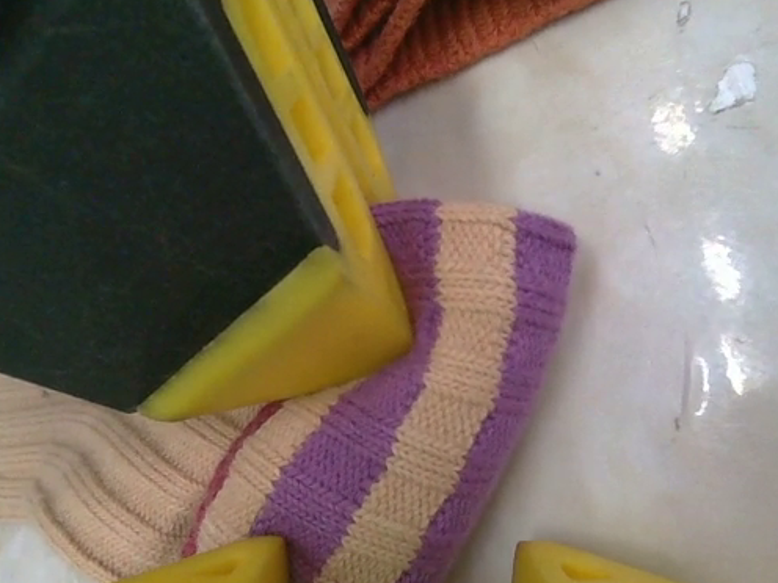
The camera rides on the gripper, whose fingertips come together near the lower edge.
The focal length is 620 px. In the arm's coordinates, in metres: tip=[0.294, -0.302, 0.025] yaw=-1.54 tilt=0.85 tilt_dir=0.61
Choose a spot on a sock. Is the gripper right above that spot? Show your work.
Sock: pixel (372, 472)
Spot straight below the gripper: (401, 570)
Gap right in the image ≈ 0.000 m
Gap up in the image ≈ 0.014 m
Image right, in the arm's axes = (cos(yaw), sin(yaw)) = (cos(-1.54), sin(-1.54)) = (0.031, -1.000)
Image up, in the arm's axes = (-sin(yaw), cos(yaw)) = (1.000, 0.031)
Move = gap right × image right + gap up × image up = 0.000 × (0.031, -1.000) + 0.014 × (1.000, 0.031) = (0.014, 0.000) m
New position = tip + move = (0.294, -0.302) + (0.014, 0.000) = (0.308, -0.302) m
Distance to move = √(0.014² + 0.000²) = 0.014 m
Lined up (within 0.02 m)? 0.014 < 0.02, so yes
